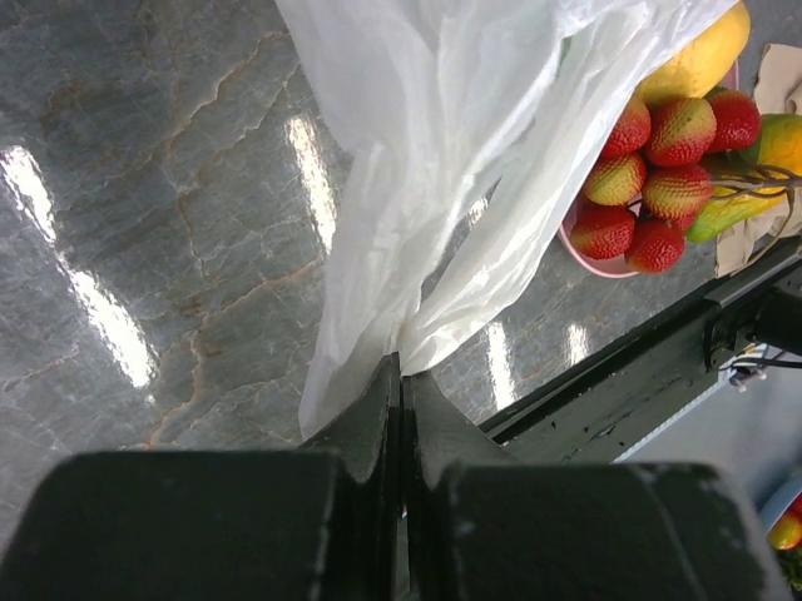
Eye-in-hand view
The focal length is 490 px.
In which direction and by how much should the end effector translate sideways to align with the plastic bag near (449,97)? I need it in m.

0.013 m to the right.

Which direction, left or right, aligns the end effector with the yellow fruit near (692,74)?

Right.

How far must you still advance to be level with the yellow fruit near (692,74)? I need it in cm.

Roughly 19.3 cm.

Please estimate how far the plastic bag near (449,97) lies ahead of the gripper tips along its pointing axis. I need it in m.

Roughly 0.053 m.

